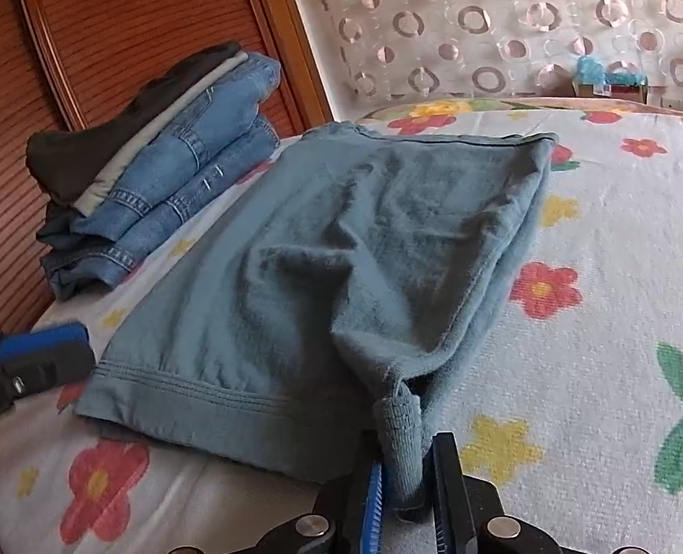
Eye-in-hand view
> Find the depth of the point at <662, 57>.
It's about 1.388 metres away.
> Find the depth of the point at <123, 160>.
It's about 0.372 metres away.
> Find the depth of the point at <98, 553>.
It's about 0.160 metres away.
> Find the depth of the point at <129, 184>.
It's about 0.367 metres away.
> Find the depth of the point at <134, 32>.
It's about 0.877 metres away.
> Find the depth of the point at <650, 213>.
It's about 0.225 metres away.
